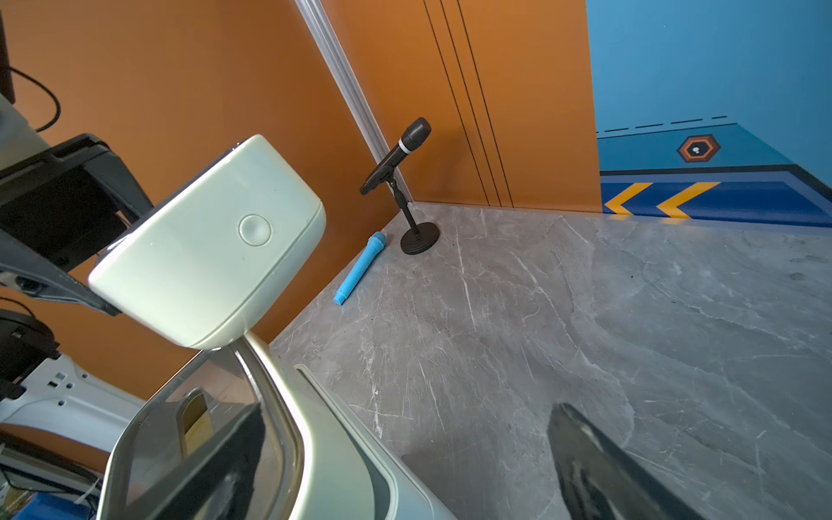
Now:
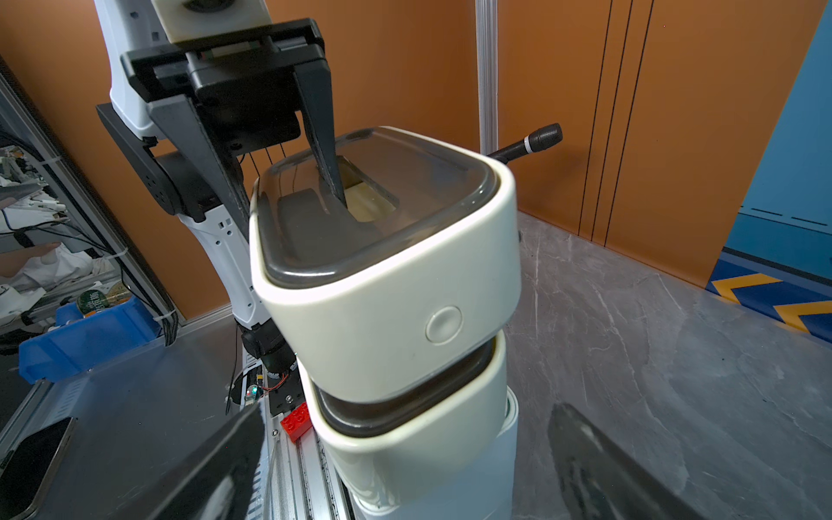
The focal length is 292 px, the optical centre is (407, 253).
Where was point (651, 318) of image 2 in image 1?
[566, 263]
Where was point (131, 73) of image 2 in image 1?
moved
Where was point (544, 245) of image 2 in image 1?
[461, 229]
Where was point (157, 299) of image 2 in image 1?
[70, 480]
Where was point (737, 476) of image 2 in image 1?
[671, 390]
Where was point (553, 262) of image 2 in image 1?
[473, 243]
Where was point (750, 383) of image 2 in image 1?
[658, 289]
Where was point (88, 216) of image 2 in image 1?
out of view
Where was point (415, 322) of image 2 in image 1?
moved
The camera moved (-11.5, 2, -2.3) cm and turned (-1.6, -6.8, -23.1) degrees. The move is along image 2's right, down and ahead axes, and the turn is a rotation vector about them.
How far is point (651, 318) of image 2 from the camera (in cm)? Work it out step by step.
Match in image 1: (566, 263)
Lens distortion: small
Without the rotation = (566, 263) rotated by (1.6, 6.8, 23.1) degrees = (596, 329)
Shift in x = 596 - 651 = -55 px
Pixels from centre = 596 - 407 = 189 px
Depth = (focal length * move right - pixels from centre * move ahead) / shift = (292 * (-11.5) - 189 * (-2.3)) / (-55) = (-3358 - (-434.7)) / (-55) = -2923.3 / (-55) = 53.2 cm
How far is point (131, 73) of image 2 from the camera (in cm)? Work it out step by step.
Match in image 1: it moved, so can't triangulate
Estimated depth ≈ 14.5 cm
